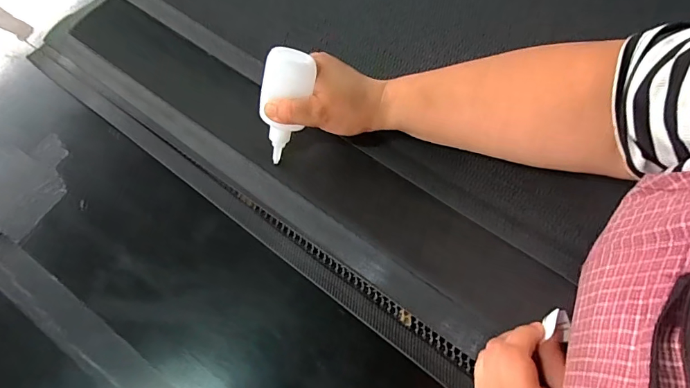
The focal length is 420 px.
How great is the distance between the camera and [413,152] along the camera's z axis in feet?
1.437

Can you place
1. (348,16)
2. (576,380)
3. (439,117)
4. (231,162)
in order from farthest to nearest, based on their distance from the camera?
(348,16), (231,162), (439,117), (576,380)

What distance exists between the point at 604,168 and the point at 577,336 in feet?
0.549

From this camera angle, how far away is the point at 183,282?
17.27 inches

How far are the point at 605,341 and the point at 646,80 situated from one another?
0.186 meters

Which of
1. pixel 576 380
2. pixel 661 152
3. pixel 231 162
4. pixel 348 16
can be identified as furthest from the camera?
pixel 348 16

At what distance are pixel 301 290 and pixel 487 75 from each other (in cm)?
27.3

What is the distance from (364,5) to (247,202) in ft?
0.926

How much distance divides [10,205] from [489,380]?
545mm

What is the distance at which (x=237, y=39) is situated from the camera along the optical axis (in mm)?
517

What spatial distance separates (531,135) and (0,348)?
0.561 meters

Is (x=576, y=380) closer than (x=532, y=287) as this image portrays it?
Yes

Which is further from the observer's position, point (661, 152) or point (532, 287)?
point (532, 287)

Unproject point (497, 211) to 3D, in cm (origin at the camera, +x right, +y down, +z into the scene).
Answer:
(14.9, 1.7, 40.8)

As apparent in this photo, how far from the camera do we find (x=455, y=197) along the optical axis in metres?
0.420

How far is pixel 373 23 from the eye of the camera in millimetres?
514

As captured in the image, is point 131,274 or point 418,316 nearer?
point 418,316

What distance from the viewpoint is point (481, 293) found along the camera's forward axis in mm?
388

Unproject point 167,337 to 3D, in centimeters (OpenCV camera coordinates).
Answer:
(-17.7, 14.3, 41.8)

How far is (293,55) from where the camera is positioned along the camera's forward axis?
0.380 meters

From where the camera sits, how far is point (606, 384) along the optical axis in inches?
8.78

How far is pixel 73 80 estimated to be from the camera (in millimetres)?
542

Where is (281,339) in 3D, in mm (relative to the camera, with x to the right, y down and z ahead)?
(-62, 142, 411)
